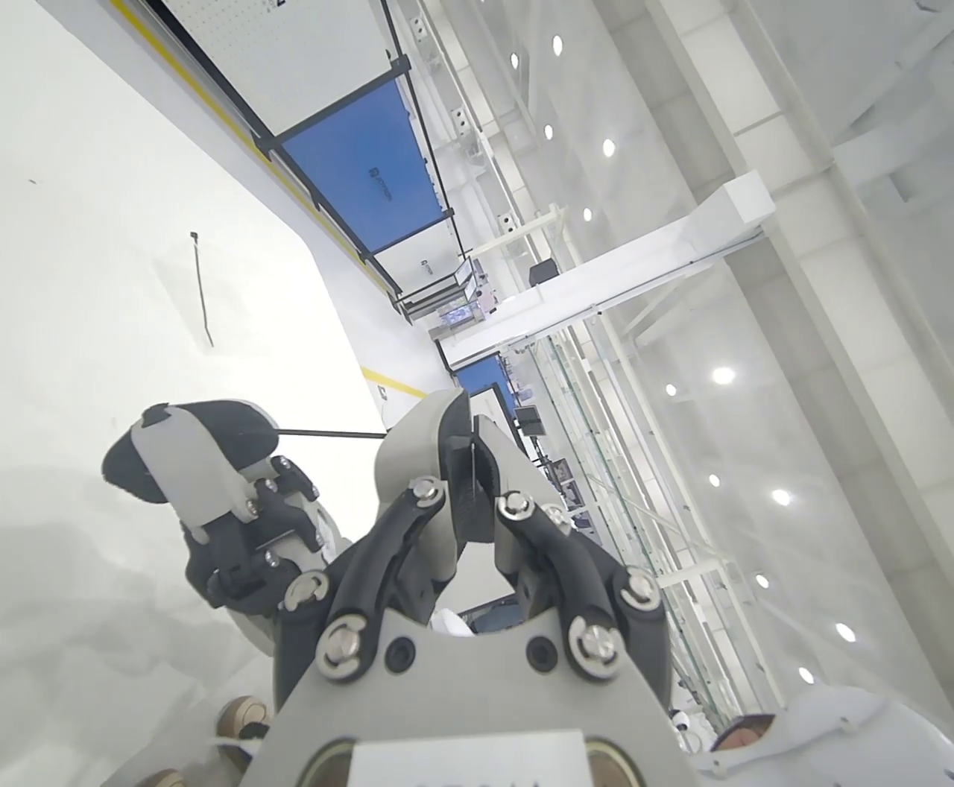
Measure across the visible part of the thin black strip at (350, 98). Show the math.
Real size: about 83.7 cm
Endpoints: (279, 144), (409, 61)
Size in pixels = sqrt((409 - 279)^2 + (144 - 61)^2) = 154 px
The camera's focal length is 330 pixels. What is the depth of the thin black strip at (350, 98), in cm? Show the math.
Depth = focal length * real size / size in pixels = 330 * 83.7 / 154 = 179.4 cm
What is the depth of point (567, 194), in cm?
444.3
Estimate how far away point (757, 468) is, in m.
3.263
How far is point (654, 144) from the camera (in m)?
2.990
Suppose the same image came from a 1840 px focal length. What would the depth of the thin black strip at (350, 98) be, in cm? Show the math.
Depth = focal length * real size / size in pixels = 1840 * 83.7 / 154 = 1000.1 cm
